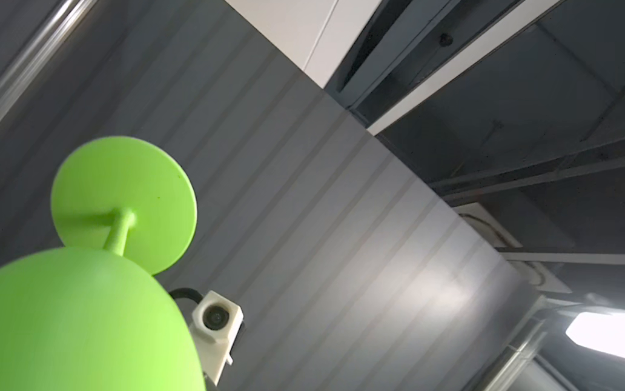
Q1. Need depth of pixel (370, 369) from the camera.
[A] 145.6 cm
[B] 78.8 cm
A1. B

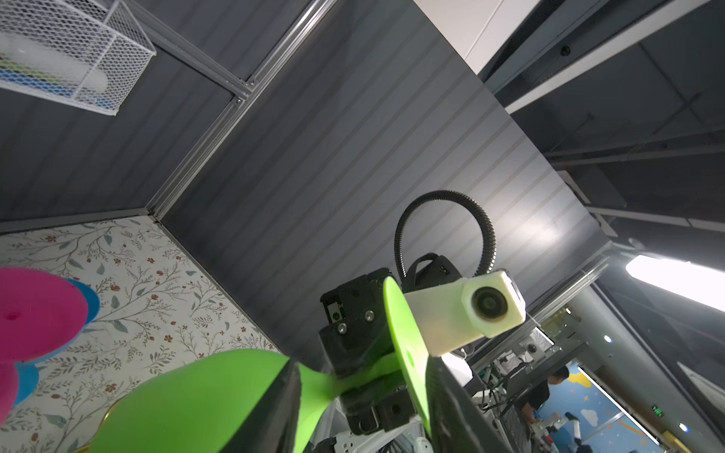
Q2. Need depth of pixel (648, 133) from the camera.
[A] 235.5 cm
[B] 343.9 cm
[C] 502.2 cm
[D] 161.2 cm
A2. A

